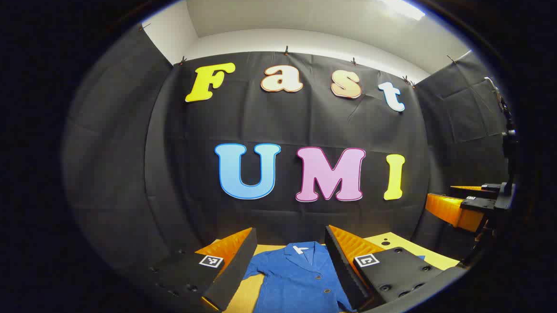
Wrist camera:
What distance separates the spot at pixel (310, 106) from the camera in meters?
0.734
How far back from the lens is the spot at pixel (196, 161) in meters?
0.736
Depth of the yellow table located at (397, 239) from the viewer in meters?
0.555
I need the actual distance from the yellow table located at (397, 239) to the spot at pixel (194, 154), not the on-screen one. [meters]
1.288
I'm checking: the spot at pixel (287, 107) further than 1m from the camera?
no
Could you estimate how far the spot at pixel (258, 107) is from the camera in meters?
0.745
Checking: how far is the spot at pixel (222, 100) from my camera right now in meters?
0.756
